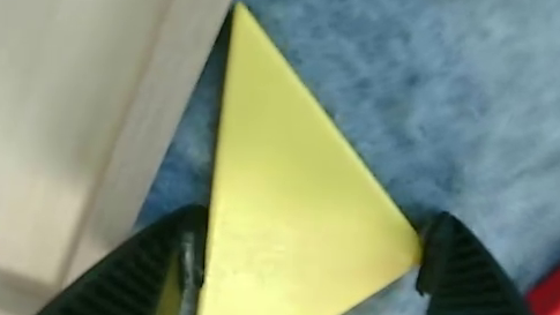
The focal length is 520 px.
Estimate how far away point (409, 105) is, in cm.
11.1
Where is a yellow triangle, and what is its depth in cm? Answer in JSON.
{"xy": [307, 237], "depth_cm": 11.1}
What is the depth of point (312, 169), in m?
0.11
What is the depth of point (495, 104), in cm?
11.1
